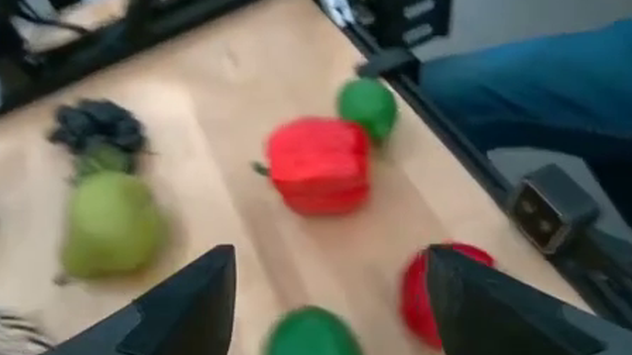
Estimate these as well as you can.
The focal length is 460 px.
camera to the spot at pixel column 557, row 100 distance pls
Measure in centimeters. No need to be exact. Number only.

64

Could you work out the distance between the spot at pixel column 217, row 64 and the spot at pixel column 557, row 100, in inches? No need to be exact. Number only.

18

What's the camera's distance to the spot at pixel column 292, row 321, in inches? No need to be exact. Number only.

11

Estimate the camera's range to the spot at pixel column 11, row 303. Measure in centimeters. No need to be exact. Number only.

37

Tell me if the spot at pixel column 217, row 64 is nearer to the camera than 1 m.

yes

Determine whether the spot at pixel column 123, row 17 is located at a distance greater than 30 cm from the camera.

yes

